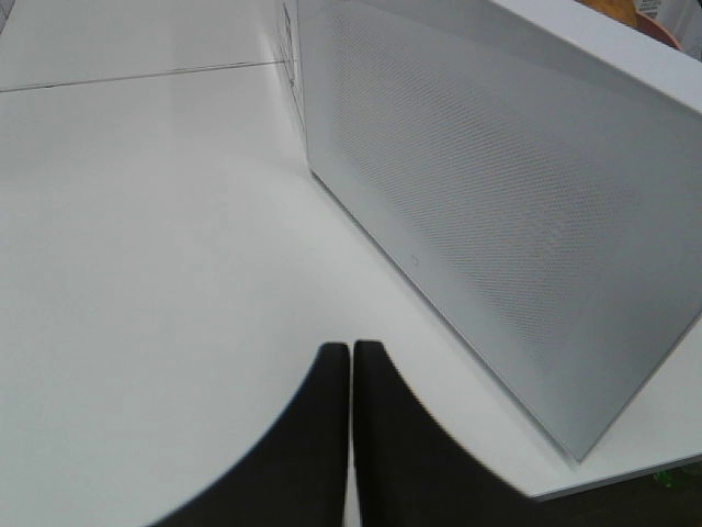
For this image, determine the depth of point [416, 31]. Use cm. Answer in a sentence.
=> The depth is 29.0 centimetres.
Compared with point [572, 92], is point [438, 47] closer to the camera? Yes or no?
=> no
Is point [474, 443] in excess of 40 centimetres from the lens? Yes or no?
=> no
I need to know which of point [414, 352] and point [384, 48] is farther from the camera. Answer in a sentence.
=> The farther one is point [414, 352].
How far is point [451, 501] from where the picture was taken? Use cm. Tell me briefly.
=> Maybe 6.3 centimetres.
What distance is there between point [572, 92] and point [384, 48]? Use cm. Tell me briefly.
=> Somewhere around 13.5 centimetres.
